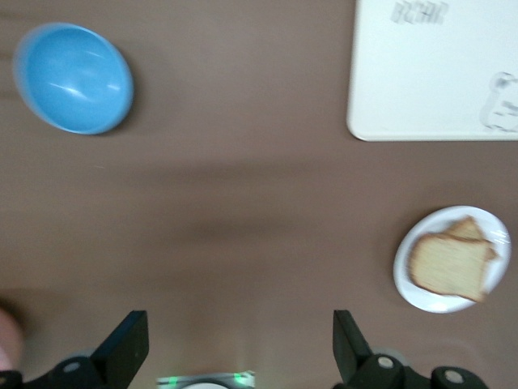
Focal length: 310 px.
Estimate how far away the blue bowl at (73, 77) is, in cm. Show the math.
Physical size: about 13.6 cm
Edge pixels: (50, 123), (95, 33)
Size in pixels = sqrt((95 - 50)^2 + (123 - 33)^2) = 101 px
Distance from the camera = focal length * physical size / size in pixels = 310 * 13.6 / 101 = 41.7 cm
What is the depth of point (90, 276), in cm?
54.6
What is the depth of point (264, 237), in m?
0.562
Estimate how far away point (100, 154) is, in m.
0.487
